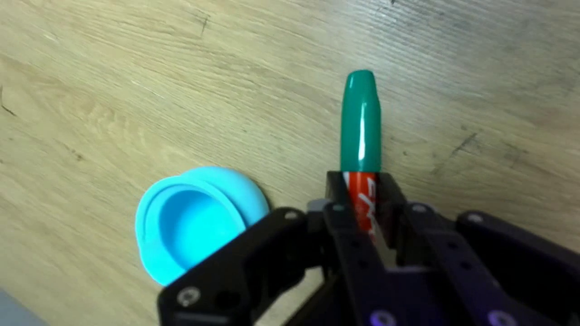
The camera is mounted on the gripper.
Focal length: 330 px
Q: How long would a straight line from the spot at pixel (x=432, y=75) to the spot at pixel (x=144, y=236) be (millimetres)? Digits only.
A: 259
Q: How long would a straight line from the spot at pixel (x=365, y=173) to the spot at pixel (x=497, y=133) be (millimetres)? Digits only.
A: 133
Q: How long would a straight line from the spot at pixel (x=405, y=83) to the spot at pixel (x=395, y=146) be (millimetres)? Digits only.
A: 48
